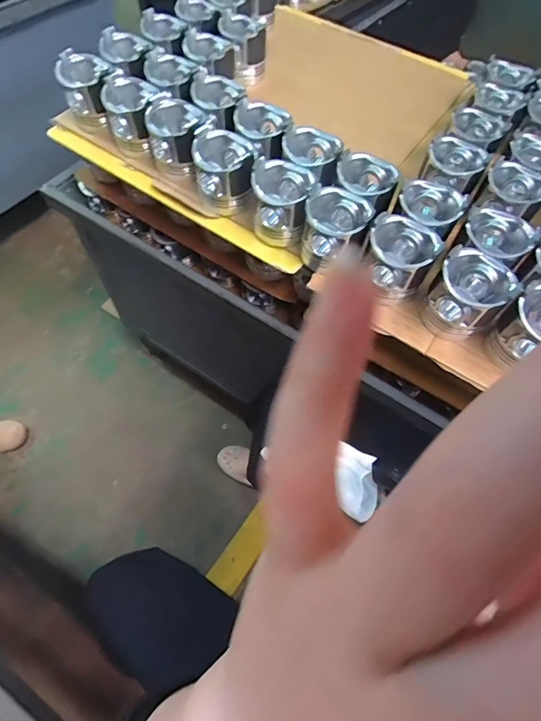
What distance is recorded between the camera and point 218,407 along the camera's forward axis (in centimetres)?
127.1

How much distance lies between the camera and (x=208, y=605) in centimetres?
64.0

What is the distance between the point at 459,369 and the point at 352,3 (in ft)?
4.467

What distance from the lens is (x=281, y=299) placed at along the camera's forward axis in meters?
0.654

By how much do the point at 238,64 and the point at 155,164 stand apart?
0.869ft

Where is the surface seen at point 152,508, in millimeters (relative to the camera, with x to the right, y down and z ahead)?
(-318, 398, 1059)

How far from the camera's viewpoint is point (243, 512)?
42.63 inches

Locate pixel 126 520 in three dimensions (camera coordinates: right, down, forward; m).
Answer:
(-0.378, 0.420, 1.034)

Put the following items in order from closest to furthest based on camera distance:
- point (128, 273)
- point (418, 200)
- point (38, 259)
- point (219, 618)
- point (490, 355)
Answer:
point (490, 355)
point (418, 200)
point (219, 618)
point (128, 273)
point (38, 259)

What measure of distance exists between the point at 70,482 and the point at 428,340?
95.5 centimetres

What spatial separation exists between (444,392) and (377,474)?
5.98 inches

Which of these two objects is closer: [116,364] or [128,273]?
[128,273]

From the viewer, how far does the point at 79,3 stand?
43.99 inches

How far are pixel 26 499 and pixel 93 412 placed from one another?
1.139 ft

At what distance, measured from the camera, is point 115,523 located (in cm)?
102.4

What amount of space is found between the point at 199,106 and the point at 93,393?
991mm

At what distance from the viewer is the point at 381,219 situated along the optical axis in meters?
0.453

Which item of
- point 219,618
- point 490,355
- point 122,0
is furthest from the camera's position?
point 122,0

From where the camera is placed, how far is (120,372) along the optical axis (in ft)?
4.316

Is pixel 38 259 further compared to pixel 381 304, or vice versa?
pixel 38 259

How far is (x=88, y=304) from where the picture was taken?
1.428 m

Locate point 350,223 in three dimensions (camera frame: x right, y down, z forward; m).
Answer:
(0.103, -0.176, 0.508)

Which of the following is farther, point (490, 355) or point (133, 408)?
point (133, 408)
